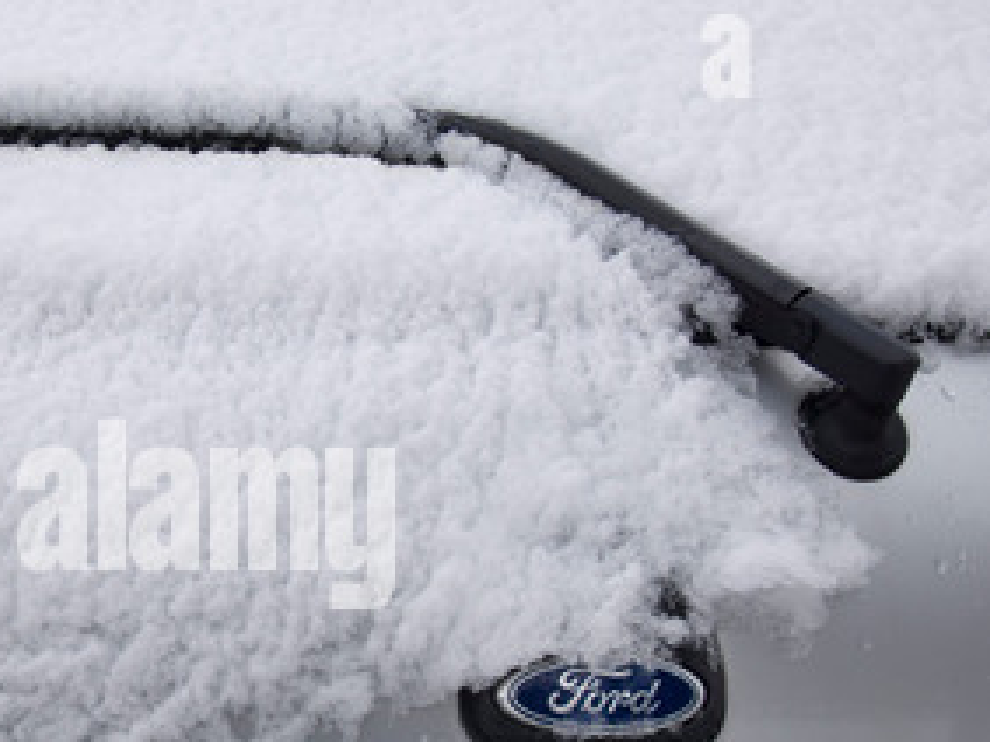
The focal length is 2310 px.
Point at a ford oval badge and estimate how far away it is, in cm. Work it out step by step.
Pixel: (603, 715)
Edge pixels: (470, 729), (722, 701)
Size in pixels = sqrt((722 - 470)**2 + (729 - 701)**2) = 254 px
Real size ~ 11.2 cm
Distance from the camera = focal length * real size / size in pixels = 2310 * 11.2 / 254 = 101.9 cm
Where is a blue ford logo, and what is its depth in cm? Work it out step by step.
Pixel: (603, 698)
Edge pixels: (498, 698), (704, 698)
Size in pixels = 704 - 498 = 206 px
Real size ~ 9.1 cm
Distance from the camera = focal length * real size / size in pixels = 2310 * 9.1 / 206 = 102.0 cm
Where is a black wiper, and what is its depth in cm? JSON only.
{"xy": [771, 292], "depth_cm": 104.7}
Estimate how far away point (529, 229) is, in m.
1.11
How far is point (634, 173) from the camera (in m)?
1.16
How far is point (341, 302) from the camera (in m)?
1.08
